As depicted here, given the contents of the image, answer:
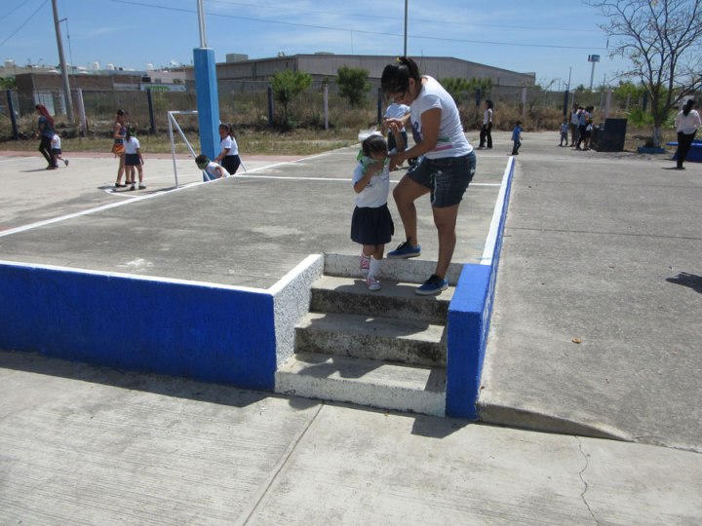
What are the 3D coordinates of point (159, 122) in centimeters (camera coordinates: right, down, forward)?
(-951, -700, 2695)

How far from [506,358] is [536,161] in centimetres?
1173

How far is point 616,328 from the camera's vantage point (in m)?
4.21

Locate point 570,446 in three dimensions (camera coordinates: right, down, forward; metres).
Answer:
(1.23, 1.03, 3.04)

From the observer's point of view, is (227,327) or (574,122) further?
(574,122)

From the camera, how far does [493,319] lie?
4.46m

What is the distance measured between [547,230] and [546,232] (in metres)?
0.11

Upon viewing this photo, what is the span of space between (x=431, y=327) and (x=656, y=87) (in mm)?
18373

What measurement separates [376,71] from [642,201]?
57335 mm

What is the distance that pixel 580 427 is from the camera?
3117 millimetres

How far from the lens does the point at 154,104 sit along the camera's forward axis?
28047 mm

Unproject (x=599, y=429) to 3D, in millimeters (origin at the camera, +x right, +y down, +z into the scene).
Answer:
(1414, 947, 3094)

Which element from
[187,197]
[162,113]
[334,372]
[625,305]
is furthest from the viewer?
[162,113]

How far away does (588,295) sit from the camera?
15.9 ft

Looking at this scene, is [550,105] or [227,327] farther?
[550,105]

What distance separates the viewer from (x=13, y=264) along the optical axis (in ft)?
13.8

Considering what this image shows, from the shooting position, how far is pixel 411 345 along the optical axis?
12.2 ft

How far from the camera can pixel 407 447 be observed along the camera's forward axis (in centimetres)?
309

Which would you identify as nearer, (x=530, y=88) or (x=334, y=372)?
(x=334, y=372)

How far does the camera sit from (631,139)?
71.2 ft

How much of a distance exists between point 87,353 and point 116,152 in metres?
7.71

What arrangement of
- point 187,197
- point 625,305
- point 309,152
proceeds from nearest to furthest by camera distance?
point 625,305
point 187,197
point 309,152

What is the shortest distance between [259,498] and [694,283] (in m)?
4.47
